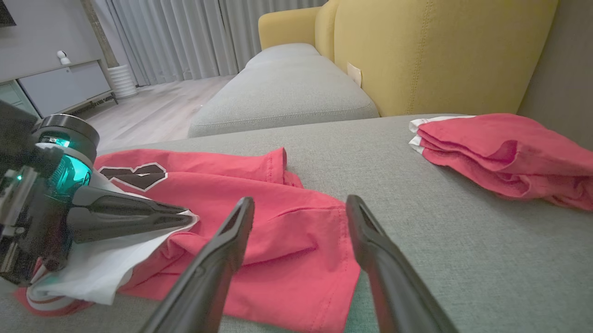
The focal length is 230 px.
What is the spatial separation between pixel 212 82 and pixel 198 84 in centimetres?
18.3

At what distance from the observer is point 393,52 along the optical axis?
55.6 centimetres

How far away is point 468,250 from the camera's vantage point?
0.17 meters

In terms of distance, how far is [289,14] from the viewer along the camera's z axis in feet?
7.85

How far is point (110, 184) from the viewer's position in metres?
0.19

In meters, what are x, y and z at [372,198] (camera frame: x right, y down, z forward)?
(0.074, 0.014, 0.224)

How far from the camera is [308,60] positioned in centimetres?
119.9

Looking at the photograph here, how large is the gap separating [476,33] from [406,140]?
0.34 metres

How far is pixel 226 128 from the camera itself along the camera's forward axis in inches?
24.25

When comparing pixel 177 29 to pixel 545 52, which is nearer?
pixel 545 52

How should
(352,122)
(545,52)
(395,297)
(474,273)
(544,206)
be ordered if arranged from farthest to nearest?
(545,52)
(352,122)
(544,206)
(474,273)
(395,297)

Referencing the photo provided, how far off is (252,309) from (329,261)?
61 mm

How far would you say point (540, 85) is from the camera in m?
0.49

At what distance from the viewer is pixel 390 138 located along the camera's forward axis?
33.4 cm

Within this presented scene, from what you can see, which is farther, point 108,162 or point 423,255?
point 108,162

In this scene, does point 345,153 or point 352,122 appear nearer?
point 345,153

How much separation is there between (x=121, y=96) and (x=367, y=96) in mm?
3362

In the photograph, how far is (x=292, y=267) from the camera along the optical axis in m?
0.17

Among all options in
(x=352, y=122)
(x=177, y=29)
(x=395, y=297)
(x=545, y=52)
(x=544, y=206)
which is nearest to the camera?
(x=395, y=297)

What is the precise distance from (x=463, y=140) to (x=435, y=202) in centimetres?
7.3

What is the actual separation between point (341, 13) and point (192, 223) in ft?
4.53

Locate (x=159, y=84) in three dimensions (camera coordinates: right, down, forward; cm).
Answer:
(-214.4, -157.2, 350.4)

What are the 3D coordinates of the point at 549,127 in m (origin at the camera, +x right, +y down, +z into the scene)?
(0.565, -0.128, 0.480)
